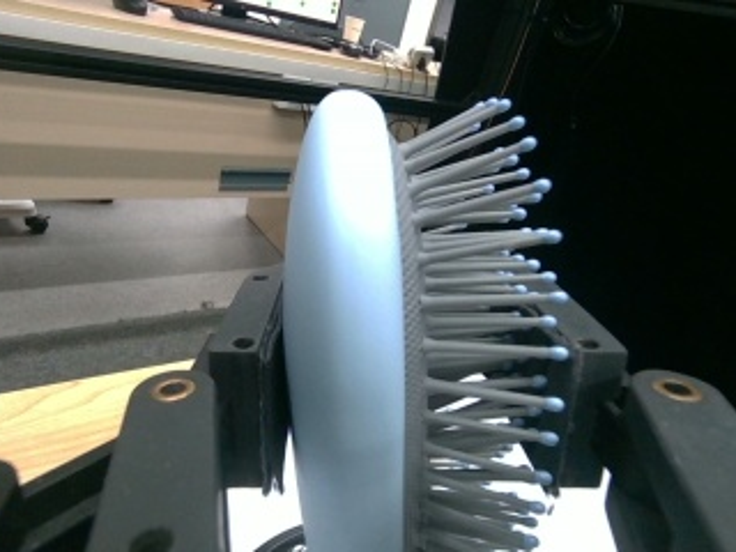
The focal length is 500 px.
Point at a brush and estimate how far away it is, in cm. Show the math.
Pixel: (412, 297)
Endpoints: (286, 323), (553, 318)
Apparent size = sqrt((553 - 286)^2 + (323 - 318)^2) = 267 px
Real size ≈ 4.4 cm
Distance from the camera = focal length * real size / apparent size = 500 * 4.4 / 267 = 8.2 cm
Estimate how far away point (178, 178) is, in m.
1.306
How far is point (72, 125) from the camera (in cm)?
110.8
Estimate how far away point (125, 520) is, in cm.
4.9
